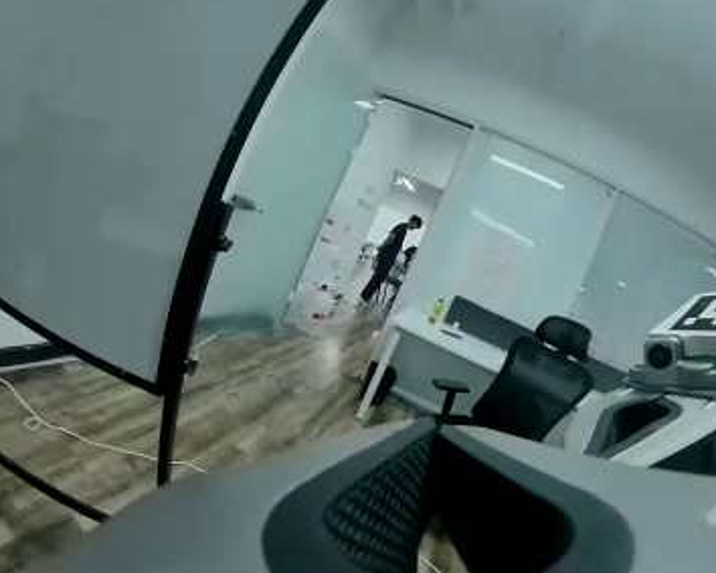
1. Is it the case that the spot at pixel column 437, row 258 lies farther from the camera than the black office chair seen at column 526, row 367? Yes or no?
yes
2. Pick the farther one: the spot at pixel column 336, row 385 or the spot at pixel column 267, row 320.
spot at pixel column 267, row 320
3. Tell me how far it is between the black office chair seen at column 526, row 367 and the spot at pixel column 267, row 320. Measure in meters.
2.14
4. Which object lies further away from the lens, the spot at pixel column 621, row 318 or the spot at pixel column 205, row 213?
spot at pixel column 621, row 318
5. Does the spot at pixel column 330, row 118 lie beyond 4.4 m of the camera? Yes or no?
no
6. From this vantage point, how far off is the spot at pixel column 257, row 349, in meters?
2.41
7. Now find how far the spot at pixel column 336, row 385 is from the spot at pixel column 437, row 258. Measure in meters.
1.28
